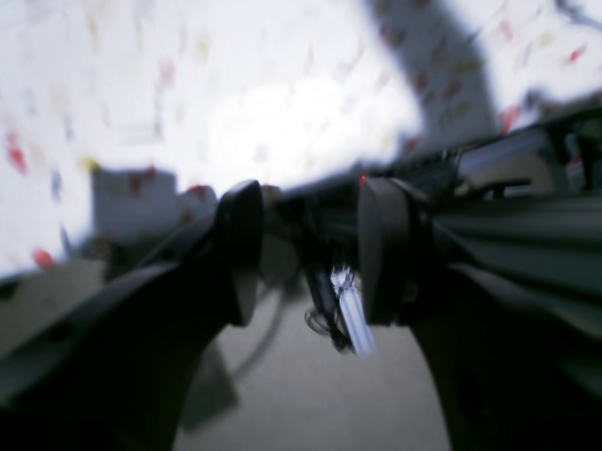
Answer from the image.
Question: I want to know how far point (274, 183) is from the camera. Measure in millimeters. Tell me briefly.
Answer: It's about 213 millimetres away.

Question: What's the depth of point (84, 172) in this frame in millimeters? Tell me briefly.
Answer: It's about 198 millimetres away.

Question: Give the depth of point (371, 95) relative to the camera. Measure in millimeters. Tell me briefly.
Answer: 217 millimetres, roughly.

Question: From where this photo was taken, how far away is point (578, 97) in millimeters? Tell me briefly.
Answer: Its depth is about 238 millimetres.

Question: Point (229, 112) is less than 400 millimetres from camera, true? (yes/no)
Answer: yes

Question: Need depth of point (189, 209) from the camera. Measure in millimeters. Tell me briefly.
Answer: That's 207 millimetres.

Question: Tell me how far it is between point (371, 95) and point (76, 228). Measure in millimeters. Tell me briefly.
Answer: About 192 millimetres.

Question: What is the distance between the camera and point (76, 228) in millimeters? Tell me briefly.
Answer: Its depth is about 199 millimetres.

